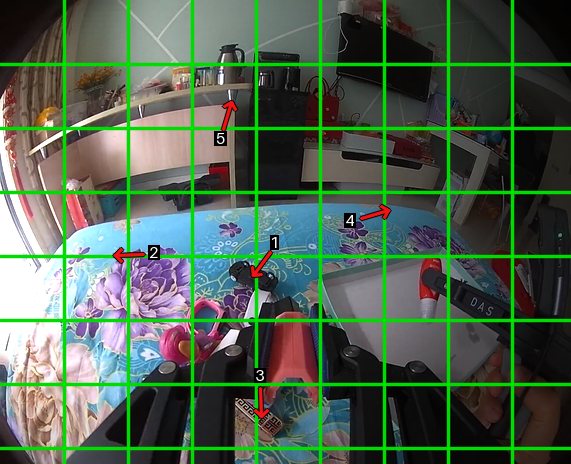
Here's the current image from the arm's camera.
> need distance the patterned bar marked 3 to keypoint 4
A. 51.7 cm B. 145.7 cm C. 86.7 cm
A. 51.7 cm
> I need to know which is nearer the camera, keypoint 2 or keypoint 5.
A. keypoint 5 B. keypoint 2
B. keypoint 2
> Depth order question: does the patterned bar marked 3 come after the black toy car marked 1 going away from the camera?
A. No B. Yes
A. No
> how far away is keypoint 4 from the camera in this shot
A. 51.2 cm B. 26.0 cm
A. 51.2 cm
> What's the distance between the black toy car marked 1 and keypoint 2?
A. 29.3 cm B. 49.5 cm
A. 29.3 cm
